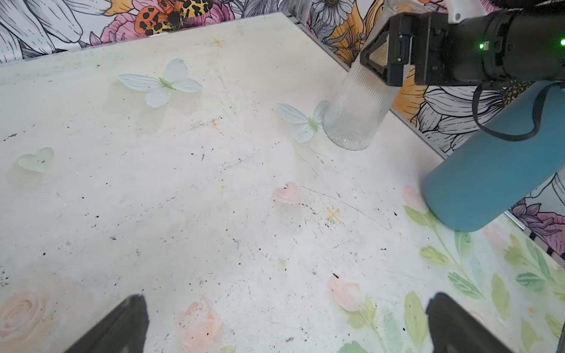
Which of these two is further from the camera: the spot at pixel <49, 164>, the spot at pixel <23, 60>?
The spot at pixel <23, 60>

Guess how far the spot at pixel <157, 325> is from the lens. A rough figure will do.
0.29 m

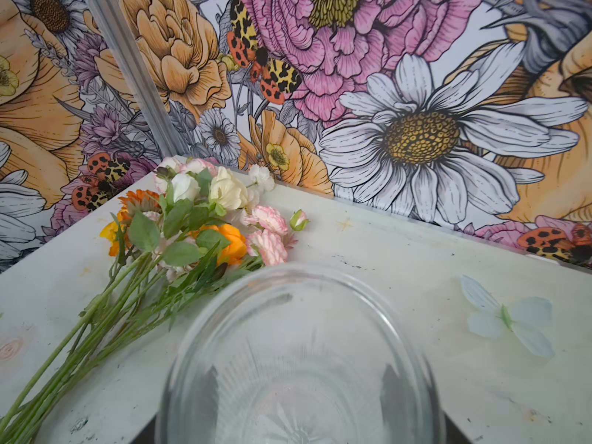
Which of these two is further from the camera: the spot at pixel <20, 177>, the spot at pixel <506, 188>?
The spot at pixel <20, 177>

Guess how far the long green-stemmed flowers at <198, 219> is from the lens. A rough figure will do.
0.39 m

